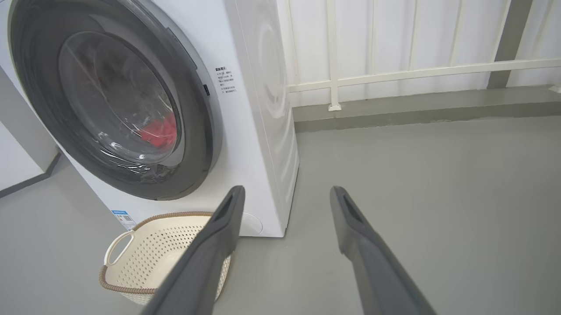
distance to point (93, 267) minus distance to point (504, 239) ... 180 mm.
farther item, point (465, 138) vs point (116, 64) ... Point (465, 138).
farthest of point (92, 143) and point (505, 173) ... Point (505, 173).
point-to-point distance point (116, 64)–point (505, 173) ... 1157 mm.
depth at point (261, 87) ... 477 mm.
